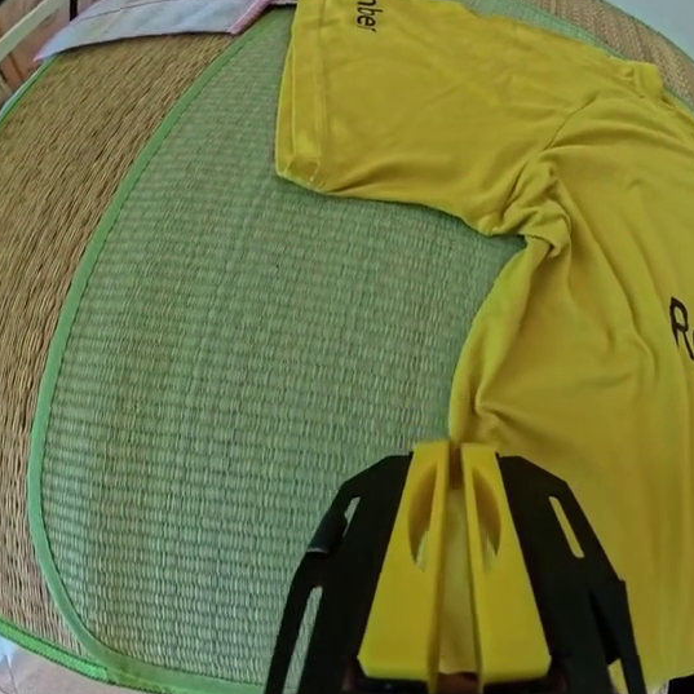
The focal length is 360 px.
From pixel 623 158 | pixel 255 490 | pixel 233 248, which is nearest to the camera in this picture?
pixel 255 490

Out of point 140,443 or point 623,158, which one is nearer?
point 140,443

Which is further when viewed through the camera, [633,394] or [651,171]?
[651,171]

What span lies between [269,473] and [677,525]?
39.7cm

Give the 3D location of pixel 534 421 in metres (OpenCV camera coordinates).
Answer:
(0.146, 0.054, 0.257)

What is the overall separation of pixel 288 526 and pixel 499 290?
0.25 metres

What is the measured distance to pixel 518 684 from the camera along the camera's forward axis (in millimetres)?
40

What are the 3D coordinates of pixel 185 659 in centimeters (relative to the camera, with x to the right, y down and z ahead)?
(-14.0, 20.9, 19.6)

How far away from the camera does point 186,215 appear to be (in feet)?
1.01

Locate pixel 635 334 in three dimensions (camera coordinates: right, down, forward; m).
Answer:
(0.274, -0.031, 0.288)

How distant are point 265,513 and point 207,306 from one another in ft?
0.52

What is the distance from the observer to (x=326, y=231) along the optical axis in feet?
1.01

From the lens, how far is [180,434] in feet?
0.83

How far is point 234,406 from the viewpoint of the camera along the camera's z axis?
25.9 cm

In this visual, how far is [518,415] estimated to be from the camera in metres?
0.26

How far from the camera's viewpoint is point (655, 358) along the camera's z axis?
0.28 meters

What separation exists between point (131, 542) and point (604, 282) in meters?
0.46

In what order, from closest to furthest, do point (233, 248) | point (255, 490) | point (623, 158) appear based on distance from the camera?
1. point (255, 490)
2. point (233, 248)
3. point (623, 158)

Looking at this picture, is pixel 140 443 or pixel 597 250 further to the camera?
pixel 597 250

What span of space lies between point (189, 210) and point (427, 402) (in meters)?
0.26

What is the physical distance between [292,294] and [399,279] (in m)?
0.08

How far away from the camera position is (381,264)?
0.989ft

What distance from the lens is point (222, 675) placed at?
0.19m
